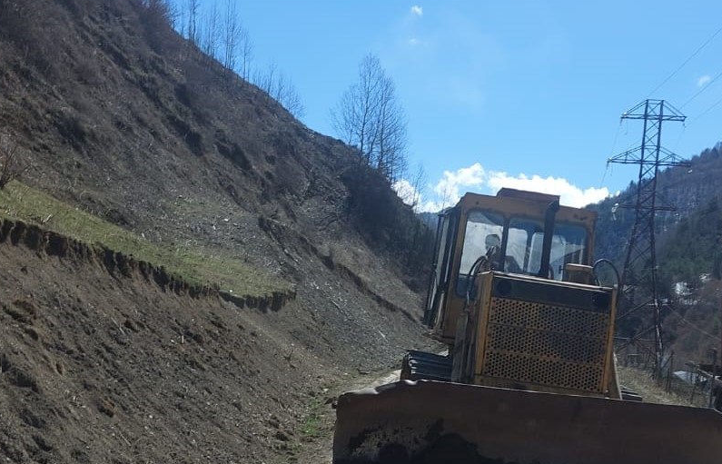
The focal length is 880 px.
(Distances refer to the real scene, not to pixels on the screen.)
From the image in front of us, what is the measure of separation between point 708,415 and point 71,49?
90.2 feet

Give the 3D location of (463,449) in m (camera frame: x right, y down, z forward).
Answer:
(0.91, 1.94, 7.79)

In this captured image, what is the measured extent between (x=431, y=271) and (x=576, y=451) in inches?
190

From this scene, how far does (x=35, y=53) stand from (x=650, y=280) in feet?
93.6

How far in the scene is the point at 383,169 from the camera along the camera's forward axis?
61.2 m

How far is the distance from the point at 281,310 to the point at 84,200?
5772 millimetres

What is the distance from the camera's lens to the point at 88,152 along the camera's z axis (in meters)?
25.2

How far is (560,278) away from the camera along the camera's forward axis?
418 inches

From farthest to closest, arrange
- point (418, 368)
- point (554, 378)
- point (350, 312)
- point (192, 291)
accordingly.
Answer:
point (350, 312) > point (192, 291) > point (418, 368) > point (554, 378)

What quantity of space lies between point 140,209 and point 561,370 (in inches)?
696

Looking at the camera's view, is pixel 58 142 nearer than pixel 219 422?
No

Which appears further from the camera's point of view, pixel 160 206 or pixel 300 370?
pixel 160 206

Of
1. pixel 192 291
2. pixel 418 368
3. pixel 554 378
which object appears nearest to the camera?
pixel 554 378

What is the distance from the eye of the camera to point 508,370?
8.67 m

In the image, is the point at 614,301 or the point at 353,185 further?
the point at 353,185

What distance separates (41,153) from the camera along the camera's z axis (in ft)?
73.6

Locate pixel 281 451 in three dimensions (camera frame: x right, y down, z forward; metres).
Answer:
(-1.04, 2.87, 11.38)

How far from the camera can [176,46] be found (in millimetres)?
48496

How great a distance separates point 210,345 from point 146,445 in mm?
4962

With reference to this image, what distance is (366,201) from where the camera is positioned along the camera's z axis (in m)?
53.2

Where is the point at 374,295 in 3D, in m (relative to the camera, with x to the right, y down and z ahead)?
(0.60, 2.83, 39.19)

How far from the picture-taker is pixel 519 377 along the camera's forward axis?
8661 mm

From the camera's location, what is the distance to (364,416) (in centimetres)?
790
